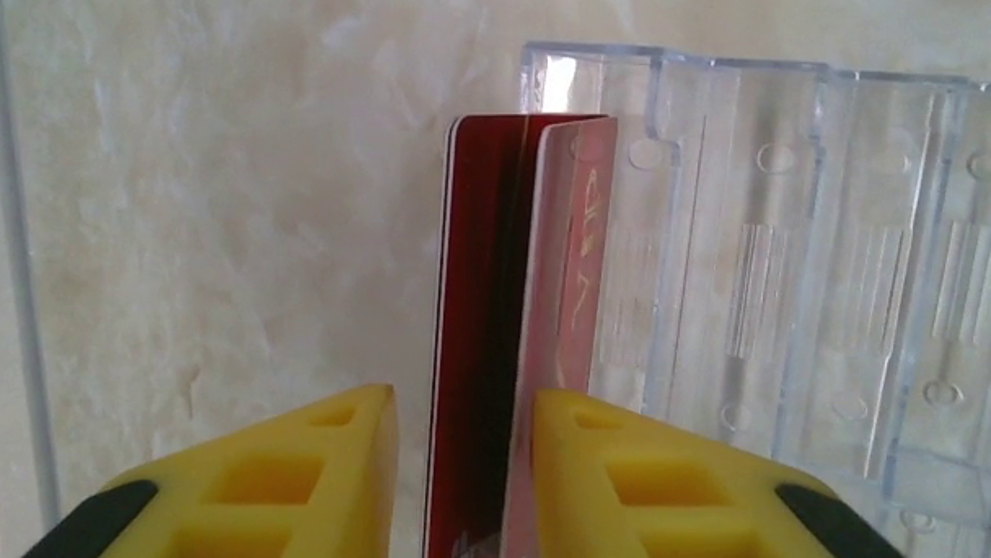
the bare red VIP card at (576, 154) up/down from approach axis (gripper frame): Up 0.028m.
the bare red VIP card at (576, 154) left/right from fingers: Right 0.019m.
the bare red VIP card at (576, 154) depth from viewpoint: 0.112m.
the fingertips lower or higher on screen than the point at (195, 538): Higher.
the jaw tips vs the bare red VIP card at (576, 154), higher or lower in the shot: Lower.
